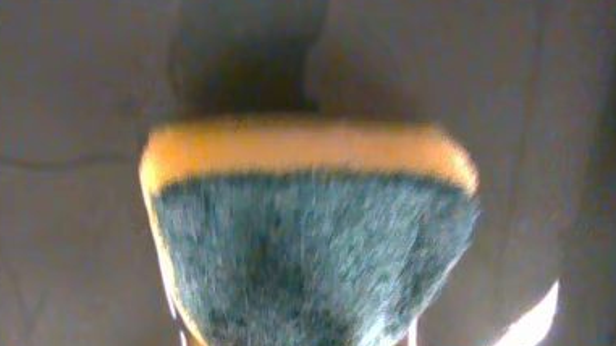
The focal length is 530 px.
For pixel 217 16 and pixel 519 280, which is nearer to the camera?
pixel 217 16

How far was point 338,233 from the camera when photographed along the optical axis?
0.247 ft

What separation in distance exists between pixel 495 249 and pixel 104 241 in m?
0.083

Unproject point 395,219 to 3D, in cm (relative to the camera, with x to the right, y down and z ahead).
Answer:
(1.3, 0.7, 7.7)

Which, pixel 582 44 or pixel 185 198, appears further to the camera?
pixel 582 44

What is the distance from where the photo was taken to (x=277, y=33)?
0.096 meters

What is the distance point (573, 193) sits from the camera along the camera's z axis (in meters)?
0.112

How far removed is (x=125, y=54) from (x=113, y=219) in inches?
1.28

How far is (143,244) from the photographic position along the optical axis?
10.7 centimetres

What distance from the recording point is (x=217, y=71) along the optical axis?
3.81 inches

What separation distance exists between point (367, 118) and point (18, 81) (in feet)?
0.211

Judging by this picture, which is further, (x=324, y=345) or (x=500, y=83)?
(x=500, y=83)

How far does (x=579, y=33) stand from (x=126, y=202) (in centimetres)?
9.2

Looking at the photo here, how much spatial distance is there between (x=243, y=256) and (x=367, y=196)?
2.0cm

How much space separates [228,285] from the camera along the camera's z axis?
0.252 feet

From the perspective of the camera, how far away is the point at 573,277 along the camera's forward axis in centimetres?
11.9

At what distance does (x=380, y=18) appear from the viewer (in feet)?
0.317

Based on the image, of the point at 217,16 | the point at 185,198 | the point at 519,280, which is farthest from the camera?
the point at 519,280

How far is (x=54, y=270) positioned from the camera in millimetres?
107

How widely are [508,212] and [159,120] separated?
0.242 ft

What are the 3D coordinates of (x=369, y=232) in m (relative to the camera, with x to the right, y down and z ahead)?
(0.009, 0.009, 0.076)

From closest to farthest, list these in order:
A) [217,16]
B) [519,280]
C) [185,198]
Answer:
[185,198] → [217,16] → [519,280]

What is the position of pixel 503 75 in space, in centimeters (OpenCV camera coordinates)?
(3.7, -1.8, 10.2)
